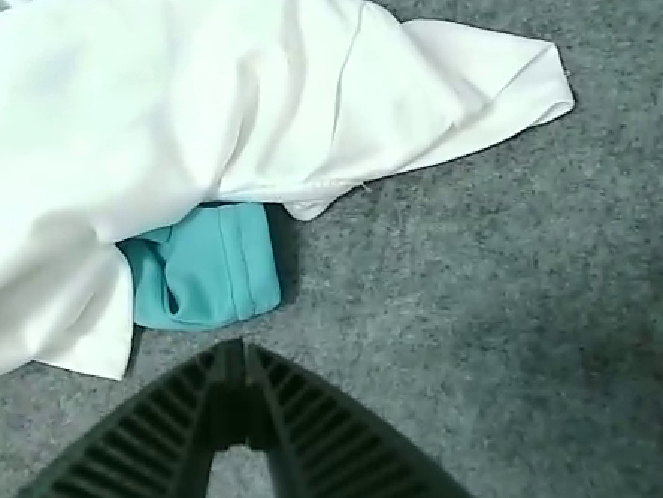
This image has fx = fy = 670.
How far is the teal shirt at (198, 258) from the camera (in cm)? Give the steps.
Real size ~ 4.4 cm
Opposite edges: (189, 214), (214, 328)
Size in pixels = sqrt((214 - 189)**2 + (328 - 214)**2) = 117 px
Depth = focal length * real size / size in pixels = 670 * 4.4 / 117 = 25.2 cm
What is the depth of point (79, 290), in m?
0.252
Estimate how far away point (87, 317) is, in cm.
26.3
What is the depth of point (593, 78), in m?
0.253
